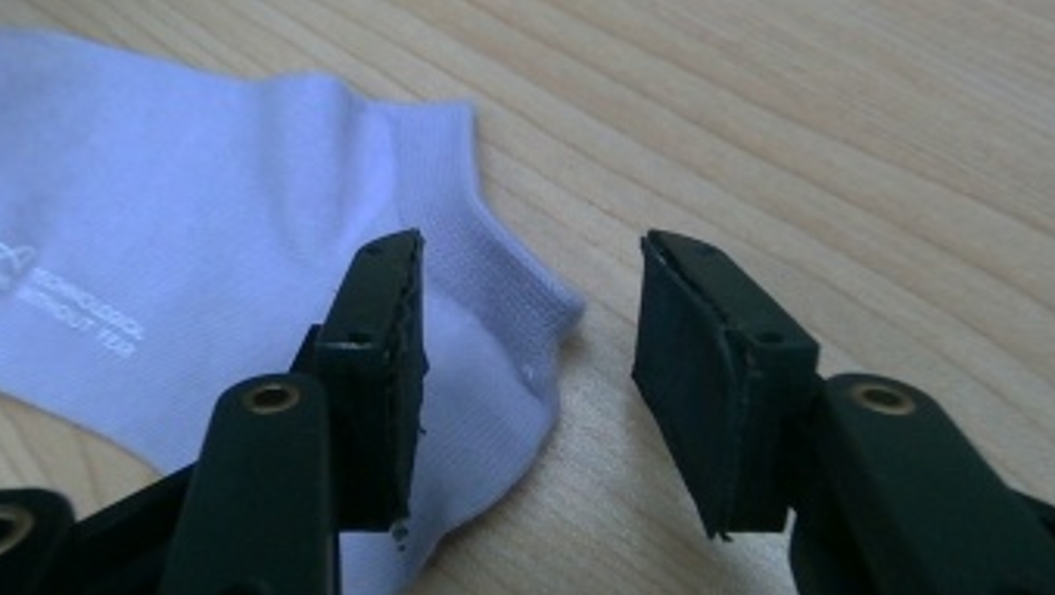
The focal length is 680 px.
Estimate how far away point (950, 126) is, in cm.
13.3
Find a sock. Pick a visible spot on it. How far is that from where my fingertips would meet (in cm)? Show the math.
Where the fingertips would meet: pixel (528, 282), depth ~ 11.2 cm
Sock: pixel (107, 207), depth ~ 14.5 cm
Ahead = object depth - fingertip depth = 14.5 - 11.2 = 3.3 cm
Right of the fingertips ~ -8.8 cm
Down from the fingertips ~ -1.4 cm
Distance = sqrt(ahead**2 + right**2 + down**2) = sqrt(3.3**2 + (-8.8)**2 + (-1.4)**2) = 9.5 cm
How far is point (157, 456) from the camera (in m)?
0.116
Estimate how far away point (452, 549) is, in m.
0.105
